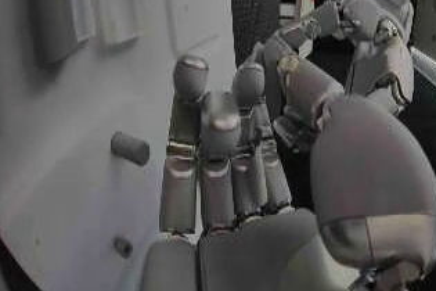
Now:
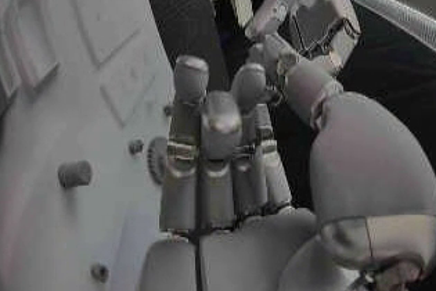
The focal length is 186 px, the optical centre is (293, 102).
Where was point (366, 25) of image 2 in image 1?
[421, 94]
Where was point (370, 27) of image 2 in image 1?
[424, 96]
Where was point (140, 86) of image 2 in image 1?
[208, 88]
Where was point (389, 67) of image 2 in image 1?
out of view
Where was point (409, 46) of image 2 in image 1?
out of view
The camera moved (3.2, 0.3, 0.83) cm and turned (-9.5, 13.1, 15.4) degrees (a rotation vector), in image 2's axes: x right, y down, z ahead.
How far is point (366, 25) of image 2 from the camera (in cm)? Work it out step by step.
Match in image 1: (421, 94)
Lens distortion: too large to triangulate
Estimated depth ≈ 167.8 cm
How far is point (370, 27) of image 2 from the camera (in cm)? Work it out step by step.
Match in image 1: (424, 96)
Lens distortion: too large to triangulate
Estimated depth ≈ 164.3 cm
